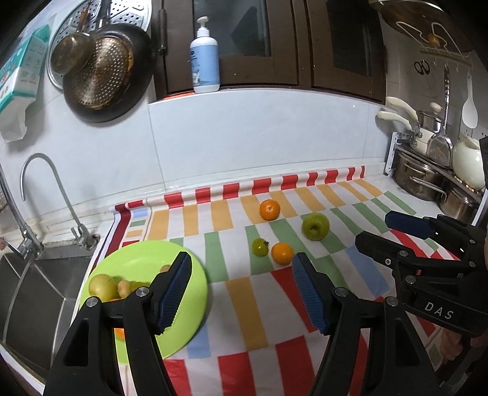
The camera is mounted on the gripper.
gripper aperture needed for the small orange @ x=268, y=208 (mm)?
40
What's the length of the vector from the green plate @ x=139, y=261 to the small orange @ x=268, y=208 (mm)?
257
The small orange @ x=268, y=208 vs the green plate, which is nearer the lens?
green plate
